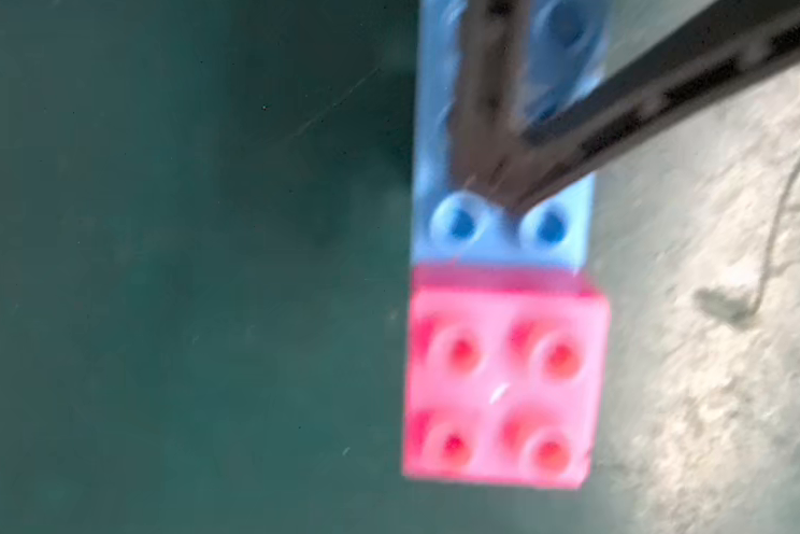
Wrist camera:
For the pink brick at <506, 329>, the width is 3.3 cm.
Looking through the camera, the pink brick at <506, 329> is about 12.1 cm away.
